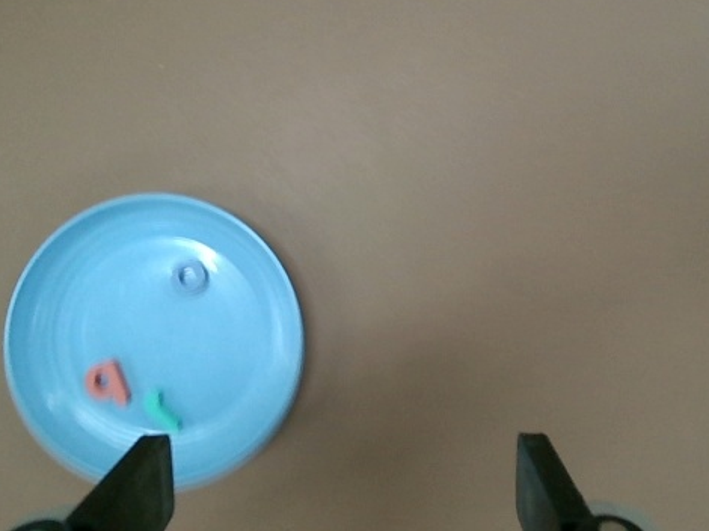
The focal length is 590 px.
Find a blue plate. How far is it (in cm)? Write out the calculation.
Location: (156, 317)
Opposite edges: (6, 323), (301, 353)
Apparent size = √((301 - 6)² + (353 - 323)²) = 297 px
True size ≈ 19.8 cm
Depth = focal length · true size / apparent size = 590 · 19.8 / 297 = 39.3 cm
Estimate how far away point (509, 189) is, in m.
0.431
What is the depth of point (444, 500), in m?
0.421
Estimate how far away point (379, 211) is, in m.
0.426
